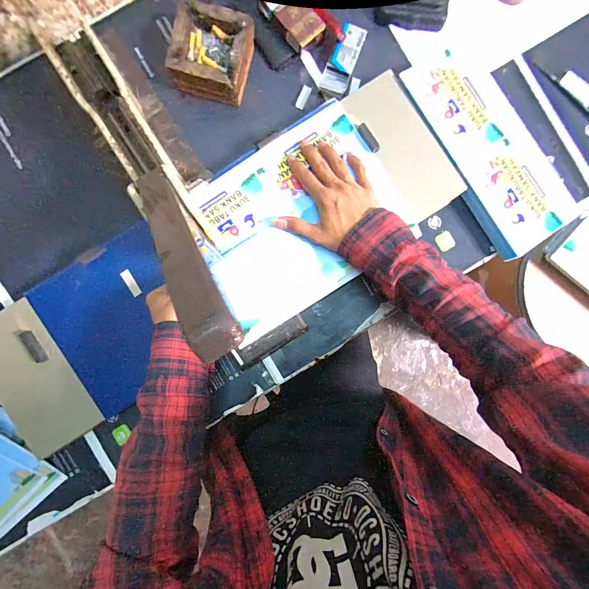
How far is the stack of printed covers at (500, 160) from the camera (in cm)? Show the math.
Endpoints: (430, 63), (544, 240)
True size ≈ 30.4 cm
Size in pixels = sqrt((544 - 430)^2 + (240 - 63)^2) = 211 px
Focal length ≈ 290 px
Depth = focal length * true size / size in pixels = 290 * 30.4 / 211 = 41.8 cm
